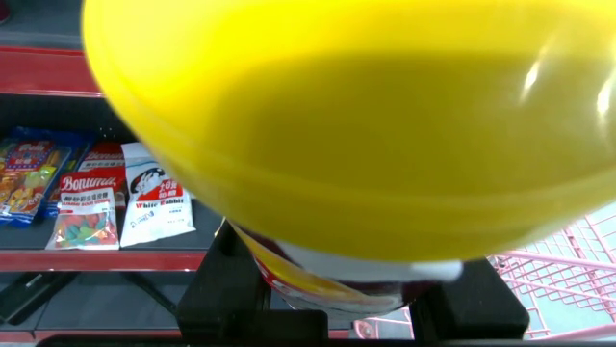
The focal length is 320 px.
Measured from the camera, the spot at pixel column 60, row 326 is 868 mm away.
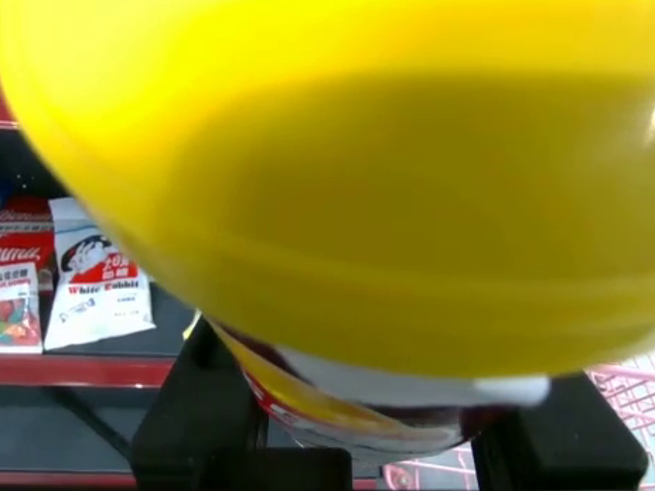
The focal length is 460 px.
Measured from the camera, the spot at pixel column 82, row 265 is 627 mm away.
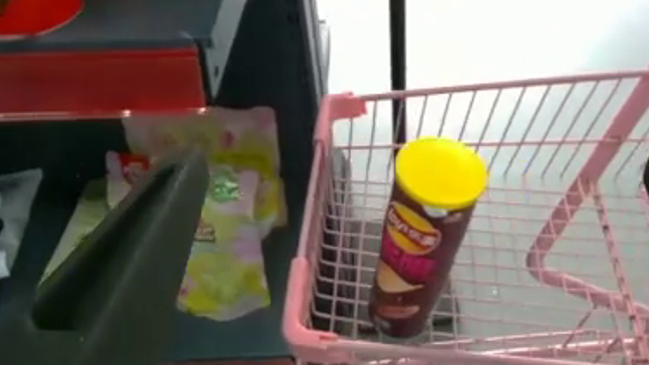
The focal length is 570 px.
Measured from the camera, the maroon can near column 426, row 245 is 441 mm away.
